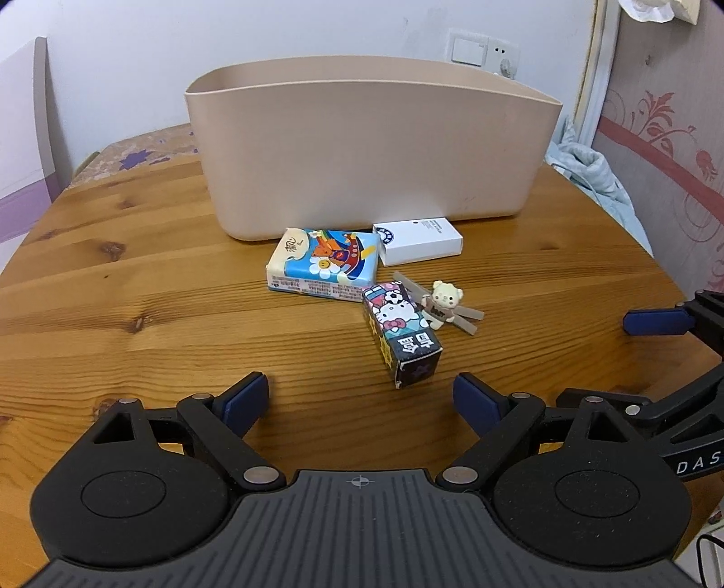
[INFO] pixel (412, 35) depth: 48.1cm
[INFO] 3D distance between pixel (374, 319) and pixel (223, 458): 11.4cm
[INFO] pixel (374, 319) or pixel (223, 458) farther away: pixel (374, 319)
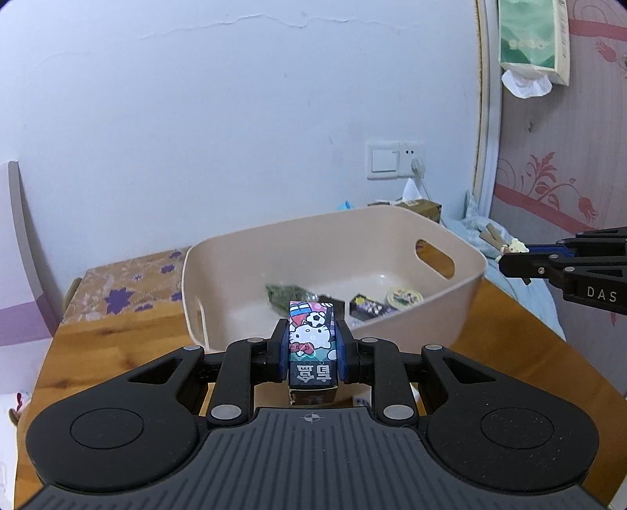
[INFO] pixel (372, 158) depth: 63.5cm
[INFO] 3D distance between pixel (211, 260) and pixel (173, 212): 27.3cm
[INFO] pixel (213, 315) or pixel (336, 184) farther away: pixel (336, 184)
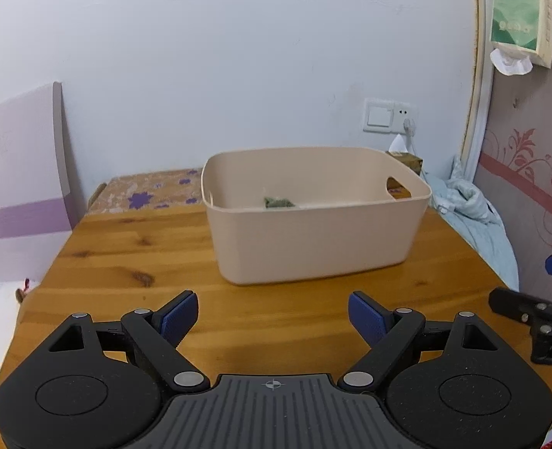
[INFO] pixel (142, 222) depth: 48.5cm
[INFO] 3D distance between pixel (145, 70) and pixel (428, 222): 69.4cm
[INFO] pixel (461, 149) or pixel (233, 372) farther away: pixel (461, 149)
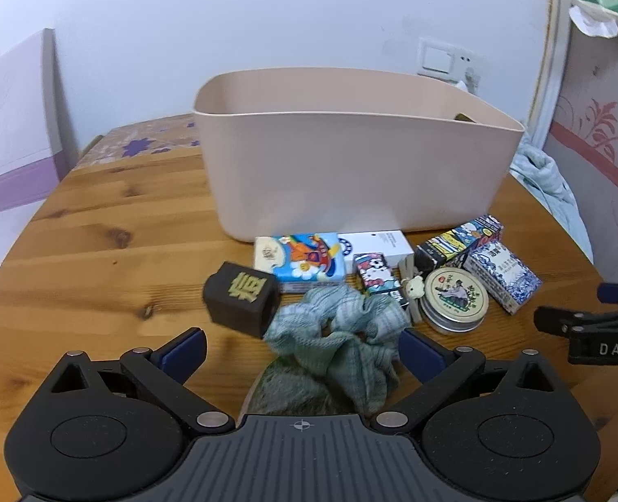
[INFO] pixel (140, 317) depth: 19.7cm
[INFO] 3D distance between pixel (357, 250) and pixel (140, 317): 17.5cm
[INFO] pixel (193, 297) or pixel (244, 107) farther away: pixel (244, 107)
